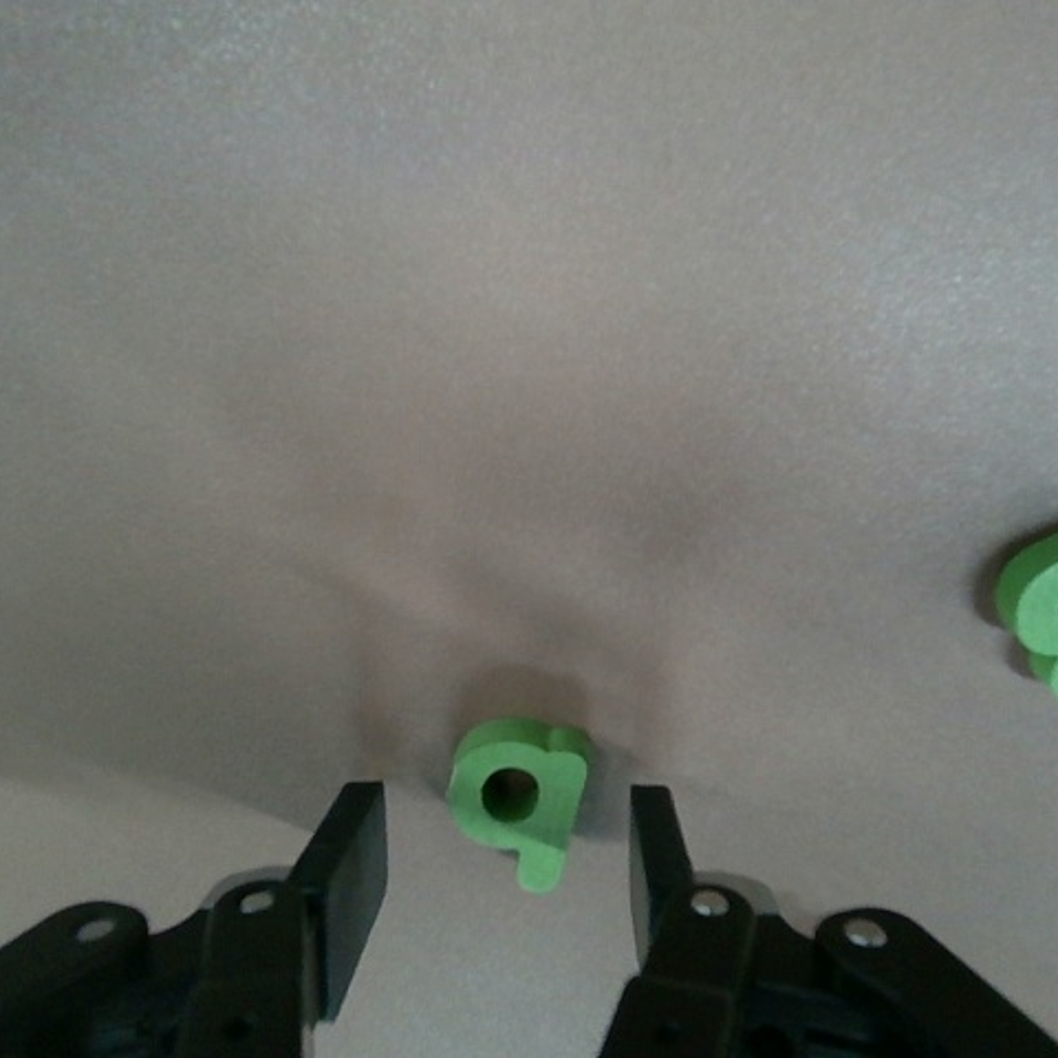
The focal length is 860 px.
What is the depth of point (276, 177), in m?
0.124
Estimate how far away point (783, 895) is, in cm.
17.2
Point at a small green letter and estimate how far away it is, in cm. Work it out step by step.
Location: (519, 770)
Edge pixels: (450, 782), (573, 815)
Apparent span = √((573 - 450)² + (815 - 782)²) = 127 px
Real span ≈ 2.3 cm
Distance from the camera = focal length · real span / apparent span = 860 · 2.3 / 127 = 15.6 cm
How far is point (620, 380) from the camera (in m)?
0.134
